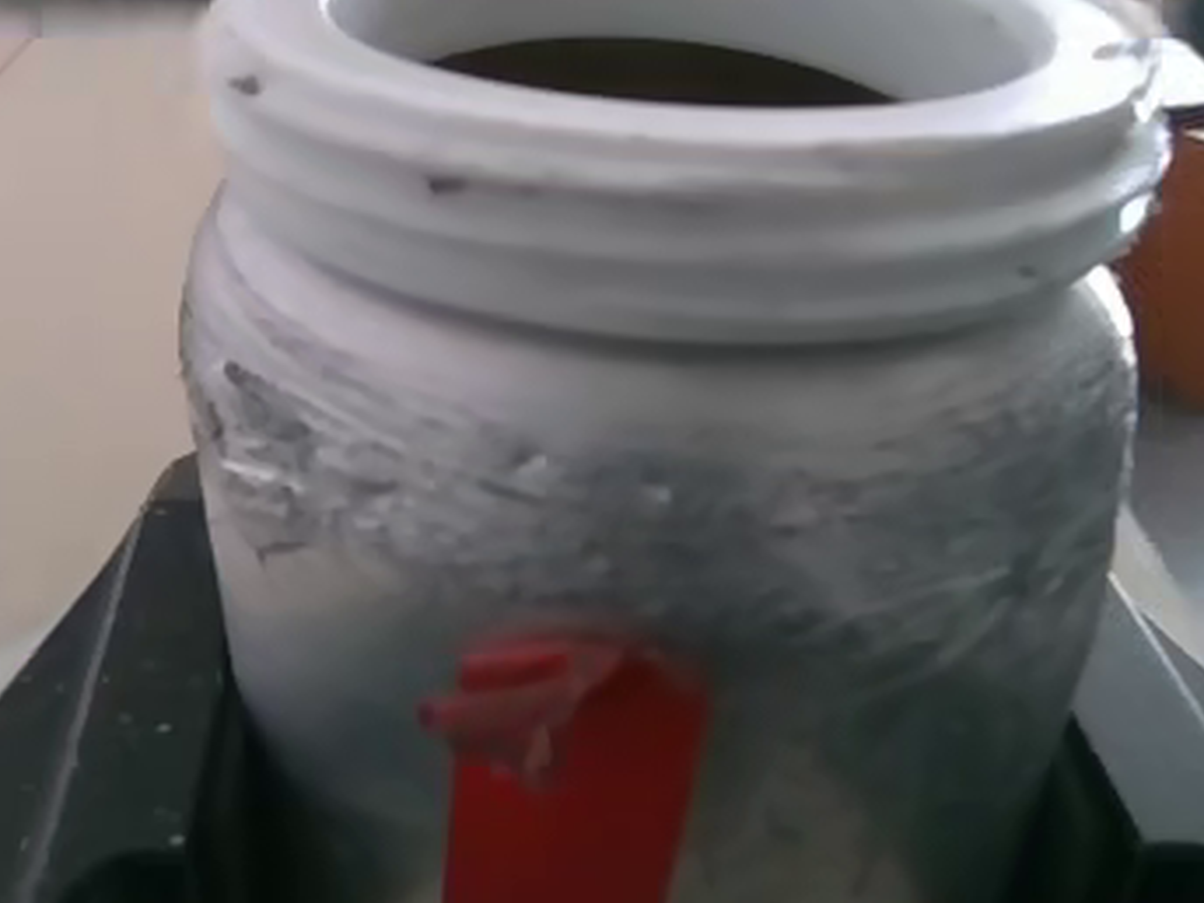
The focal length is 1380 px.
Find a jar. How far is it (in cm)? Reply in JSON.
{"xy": [726, 383], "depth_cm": 5.3}
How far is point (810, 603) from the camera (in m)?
0.055
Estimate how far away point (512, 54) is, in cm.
7.0
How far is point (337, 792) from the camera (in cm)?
6.2
